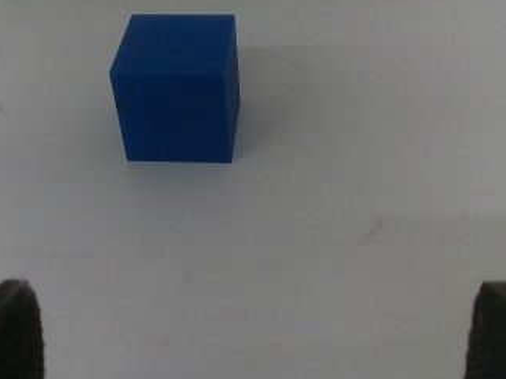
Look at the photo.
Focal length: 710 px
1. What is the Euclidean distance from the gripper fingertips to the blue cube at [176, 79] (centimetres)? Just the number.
19.8
